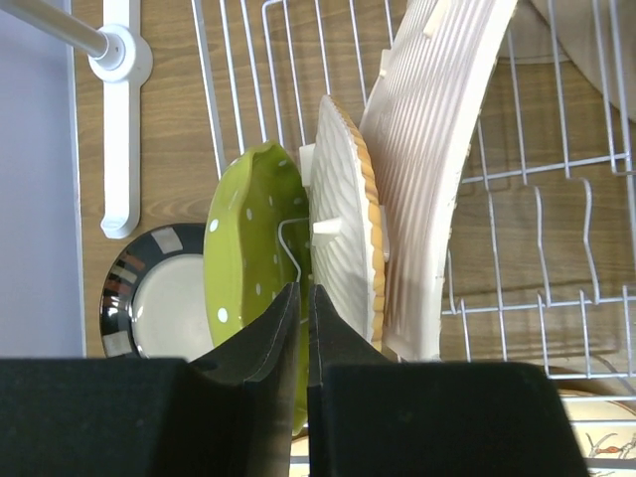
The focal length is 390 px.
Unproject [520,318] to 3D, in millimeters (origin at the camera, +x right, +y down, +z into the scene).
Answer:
(176, 67, 342)

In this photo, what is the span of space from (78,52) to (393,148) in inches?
16.74

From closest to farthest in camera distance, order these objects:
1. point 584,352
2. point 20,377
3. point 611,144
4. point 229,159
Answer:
point 20,377 < point 611,144 < point 584,352 < point 229,159

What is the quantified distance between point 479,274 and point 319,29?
269mm

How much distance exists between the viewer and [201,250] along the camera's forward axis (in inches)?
15.57

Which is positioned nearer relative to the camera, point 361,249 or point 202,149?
point 361,249

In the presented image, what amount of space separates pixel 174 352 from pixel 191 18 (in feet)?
1.15

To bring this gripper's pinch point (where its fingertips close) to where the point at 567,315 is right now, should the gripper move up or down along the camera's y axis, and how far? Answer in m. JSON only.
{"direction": "down", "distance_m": 0.044}

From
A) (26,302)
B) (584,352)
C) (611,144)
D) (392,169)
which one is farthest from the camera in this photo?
(26,302)

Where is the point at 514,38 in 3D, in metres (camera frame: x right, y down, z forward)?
(0.160, -0.169, 0.318)

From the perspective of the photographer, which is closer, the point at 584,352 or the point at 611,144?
the point at 611,144

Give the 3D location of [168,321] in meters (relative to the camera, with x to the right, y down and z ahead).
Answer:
(-0.165, 0.085, 0.421)

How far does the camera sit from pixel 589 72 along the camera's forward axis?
307mm

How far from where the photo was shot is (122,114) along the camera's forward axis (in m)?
0.40

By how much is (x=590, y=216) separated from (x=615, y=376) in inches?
5.40

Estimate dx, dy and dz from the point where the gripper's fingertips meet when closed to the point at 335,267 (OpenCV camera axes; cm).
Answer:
(1.3, -0.7, 4.0)

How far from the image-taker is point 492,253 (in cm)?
34.3

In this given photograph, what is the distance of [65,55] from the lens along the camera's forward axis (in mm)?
472

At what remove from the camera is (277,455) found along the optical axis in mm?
75

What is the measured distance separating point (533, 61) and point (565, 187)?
0.11 metres

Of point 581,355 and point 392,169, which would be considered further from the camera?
point 581,355

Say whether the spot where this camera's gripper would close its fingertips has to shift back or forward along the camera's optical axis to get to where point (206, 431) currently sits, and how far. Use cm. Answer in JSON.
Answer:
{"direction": "back", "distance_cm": 10.8}

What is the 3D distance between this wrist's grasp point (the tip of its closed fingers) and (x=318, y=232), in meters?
0.04

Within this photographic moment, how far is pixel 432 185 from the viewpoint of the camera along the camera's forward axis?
14.6 centimetres

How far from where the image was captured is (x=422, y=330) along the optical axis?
0.15 m

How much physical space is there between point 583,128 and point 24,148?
0.56 meters

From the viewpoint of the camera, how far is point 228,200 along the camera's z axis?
0.20m
